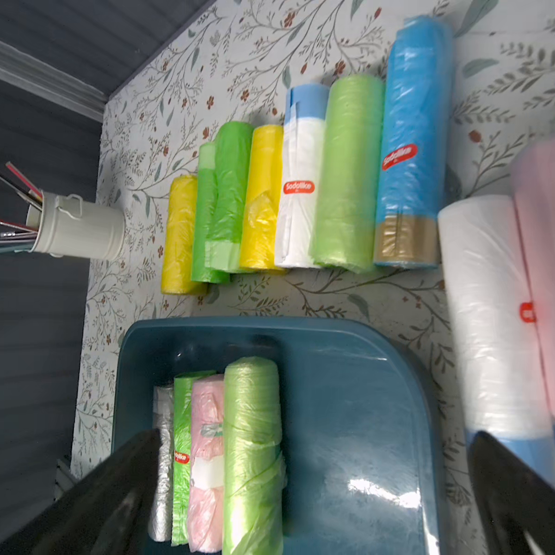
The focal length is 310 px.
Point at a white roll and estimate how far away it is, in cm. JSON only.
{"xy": [485, 276], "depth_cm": 16.9}
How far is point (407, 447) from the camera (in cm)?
21.9
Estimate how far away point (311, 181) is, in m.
0.252
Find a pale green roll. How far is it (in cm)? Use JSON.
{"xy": [352, 139], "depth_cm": 22.5}
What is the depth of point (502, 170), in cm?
20.5
